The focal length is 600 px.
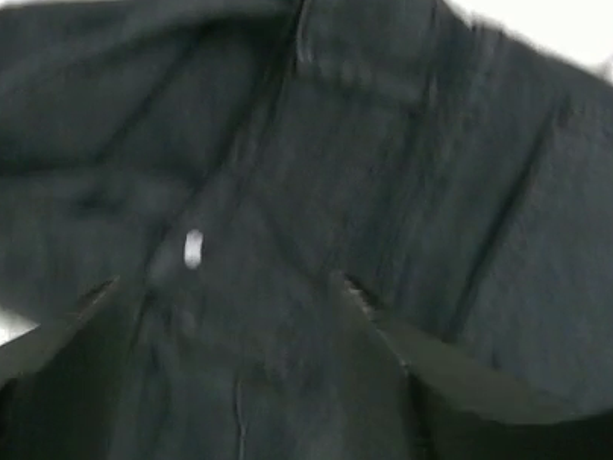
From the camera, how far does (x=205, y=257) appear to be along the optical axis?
26.2 cm

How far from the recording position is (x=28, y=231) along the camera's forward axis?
253 millimetres

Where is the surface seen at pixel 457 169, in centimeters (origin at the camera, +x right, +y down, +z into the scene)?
(5.9, -2.4, 24.4)

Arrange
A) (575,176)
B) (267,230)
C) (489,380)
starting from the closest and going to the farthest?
(489,380), (575,176), (267,230)

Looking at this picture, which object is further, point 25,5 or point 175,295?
point 25,5

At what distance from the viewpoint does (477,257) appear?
243 mm

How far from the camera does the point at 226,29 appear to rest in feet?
0.912

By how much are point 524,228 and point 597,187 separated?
1.18 inches

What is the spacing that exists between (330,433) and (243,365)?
0.048 m

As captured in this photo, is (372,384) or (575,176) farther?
(575,176)

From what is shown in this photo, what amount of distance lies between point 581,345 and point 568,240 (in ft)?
0.128

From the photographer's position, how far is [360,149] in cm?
25.3

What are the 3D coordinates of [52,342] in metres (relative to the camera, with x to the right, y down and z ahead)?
(-0.043, 0.019, 0.097)

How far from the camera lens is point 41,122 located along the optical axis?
0.255m

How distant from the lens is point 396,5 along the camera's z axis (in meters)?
0.238

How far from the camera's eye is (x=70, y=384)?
0.098m

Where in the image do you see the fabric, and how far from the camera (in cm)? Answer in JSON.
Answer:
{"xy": [475, 193], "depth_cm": 24.2}

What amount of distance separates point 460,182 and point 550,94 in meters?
0.048
